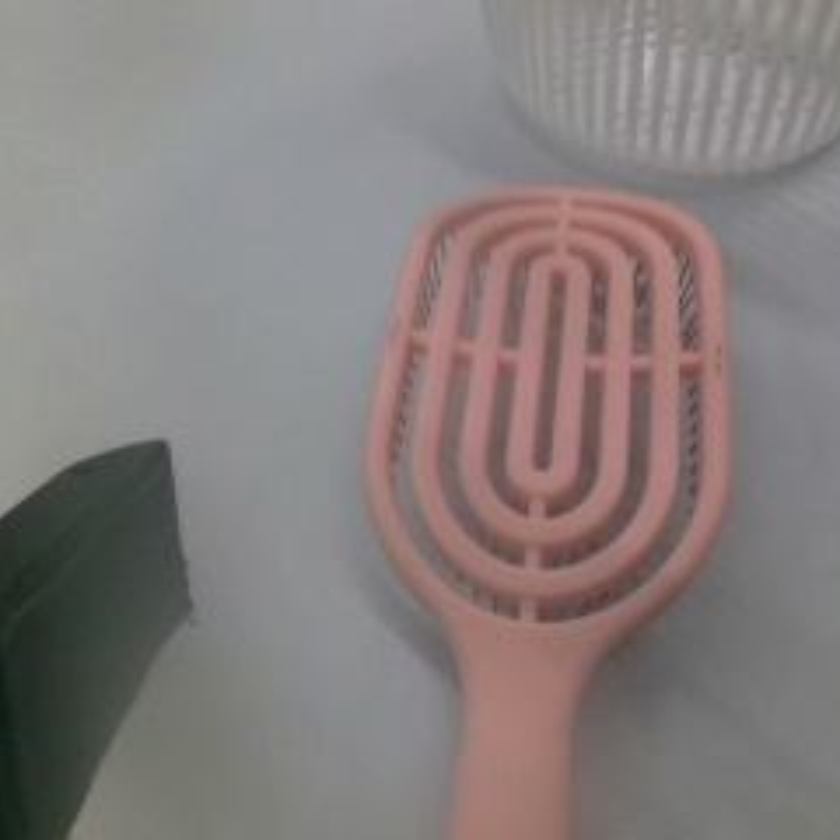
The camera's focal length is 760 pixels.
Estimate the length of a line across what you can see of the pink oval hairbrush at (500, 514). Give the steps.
Physical span: about 6.5 cm
Opposite edges: (372, 514), (719, 514)
Span in the image = 719 - 372 = 347 px
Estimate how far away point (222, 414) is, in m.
0.21
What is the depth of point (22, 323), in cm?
23.9
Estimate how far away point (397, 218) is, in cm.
23.5
